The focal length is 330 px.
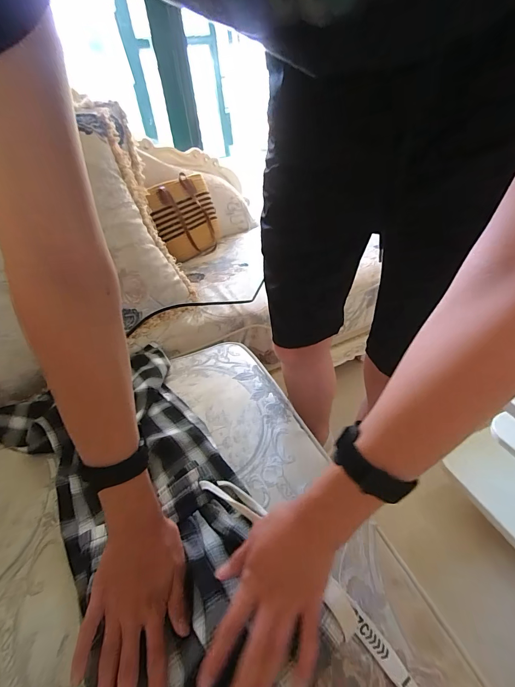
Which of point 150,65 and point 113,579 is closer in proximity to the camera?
point 113,579

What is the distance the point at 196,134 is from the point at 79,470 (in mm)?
1469

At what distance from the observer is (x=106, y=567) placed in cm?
33.5

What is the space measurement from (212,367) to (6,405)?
0.399 m

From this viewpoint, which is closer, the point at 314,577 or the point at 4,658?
the point at 314,577

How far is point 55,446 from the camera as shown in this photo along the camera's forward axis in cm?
52.2

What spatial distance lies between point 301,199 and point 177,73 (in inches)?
52.23

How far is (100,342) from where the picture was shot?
0.273 metres

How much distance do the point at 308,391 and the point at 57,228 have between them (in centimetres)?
52.9

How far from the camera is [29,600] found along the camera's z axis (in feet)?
1.267

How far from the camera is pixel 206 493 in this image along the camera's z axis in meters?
0.432

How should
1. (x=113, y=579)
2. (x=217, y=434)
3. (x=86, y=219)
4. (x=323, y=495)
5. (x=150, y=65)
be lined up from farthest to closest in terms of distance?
(x=150, y=65) > (x=217, y=434) > (x=113, y=579) > (x=323, y=495) > (x=86, y=219)

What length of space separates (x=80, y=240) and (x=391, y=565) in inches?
18.49

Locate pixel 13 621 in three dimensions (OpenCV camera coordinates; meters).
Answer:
(-0.279, 0.318, 0.376)

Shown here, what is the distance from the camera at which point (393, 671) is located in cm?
31.2

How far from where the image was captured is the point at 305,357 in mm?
599

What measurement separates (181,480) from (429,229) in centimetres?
43.1

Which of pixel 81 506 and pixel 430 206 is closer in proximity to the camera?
pixel 430 206

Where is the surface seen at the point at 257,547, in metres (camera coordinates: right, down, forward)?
(0.000, 0.193, 0.313)

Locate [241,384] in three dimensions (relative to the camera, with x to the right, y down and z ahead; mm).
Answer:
(-31, 81, 652)

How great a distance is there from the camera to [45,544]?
0.443 m

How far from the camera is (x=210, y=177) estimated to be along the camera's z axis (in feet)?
4.424

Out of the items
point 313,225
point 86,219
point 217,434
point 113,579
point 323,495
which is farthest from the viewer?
point 217,434
